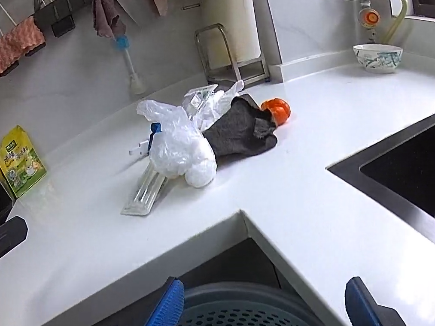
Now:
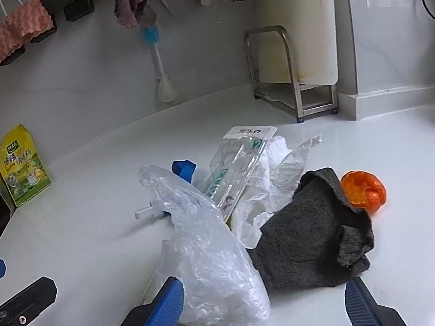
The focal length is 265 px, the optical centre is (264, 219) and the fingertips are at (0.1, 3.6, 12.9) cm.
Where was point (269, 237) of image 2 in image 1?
[213, 130]
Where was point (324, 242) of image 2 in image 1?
[245, 128]
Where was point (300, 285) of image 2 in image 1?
[234, 151]
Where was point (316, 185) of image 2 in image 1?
[238, 102]
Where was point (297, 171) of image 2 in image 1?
[229, 101]
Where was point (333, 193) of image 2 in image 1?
[247, 103]
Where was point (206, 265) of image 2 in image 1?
[177, 132]
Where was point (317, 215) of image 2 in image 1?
[240, 116]
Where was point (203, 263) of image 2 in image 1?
[175, 131]
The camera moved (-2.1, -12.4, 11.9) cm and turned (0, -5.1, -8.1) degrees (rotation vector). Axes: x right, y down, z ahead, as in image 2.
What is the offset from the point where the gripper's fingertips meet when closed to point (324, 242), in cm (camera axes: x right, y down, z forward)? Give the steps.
Same point in image 1: (245, 128)
Lens distortion: small
Without the rotation = (245, 128) rotated by (0, 5.1, 8.1) degrees = (282, 128)
Parallax in y = 128 - 242 = -114 px
Pixels from centre = 128 - 219 = -91 px
Depth = (focal length × move down - pixels from centre × move ahead) / parallax = (265 × (-12.4) - (-91) × 11.9) / (-114) = (-3286 - (-1082.9)) / (-114) = -2203.1 / (-114) = 19.3 cm
Right of the camera = (x - centre x) × depth / focal length = (324 - 264) × 19.3 / 265 = 4.4 cm
Down from the camera = (y - centre y) × depth / focal length = (242 - 219) × 19.3 / 265 = 1.7 cm
From the fingertips = (right, down, depth) - fingertips = (4.4, 1.7, 19.3) - (0.1, 3.6, 12.9) = (4.3, -1.9, 6.4) cm
Between the fingers? no
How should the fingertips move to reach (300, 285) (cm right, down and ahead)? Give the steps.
Same point in image 1: (234, 151)
Lens distortion: small
Without the rotation = (234, 151) rotated by (0, 5.1, 8.1) degrees = (267, 149)
Parallax in y = 149 - 285 = -136 px
Pixels from centre = 149 - 219 = -70 px
Depth = (focal length × move down - pixels from centre × move ahead) / parallax = (265 × (-12.4) - (-70) × 11.9) / (-136) = (-3286 - (-833)) / (-136) = -2453 / (-136) = 18.0 cm
Right of the camera ≈ 2.6 cm
Down from the camera ≈ 4.6 cm
From the fingertips = (right, down, depth) - fingertips = (2.6, 4.6, 18.0) - (0.1, 3.6, 12.9) = (2.5, 1.0, 5.1) cm
Between the fingers? no
